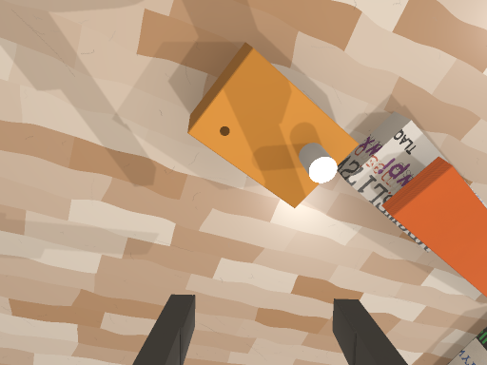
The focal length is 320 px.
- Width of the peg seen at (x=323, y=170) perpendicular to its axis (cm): 1.4
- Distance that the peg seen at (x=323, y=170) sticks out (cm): 1.9
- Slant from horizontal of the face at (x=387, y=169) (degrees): 0
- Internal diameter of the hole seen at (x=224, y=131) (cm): 0.5
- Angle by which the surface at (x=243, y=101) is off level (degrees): 0
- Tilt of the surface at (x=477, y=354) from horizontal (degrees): 90
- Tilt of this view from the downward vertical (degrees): 29
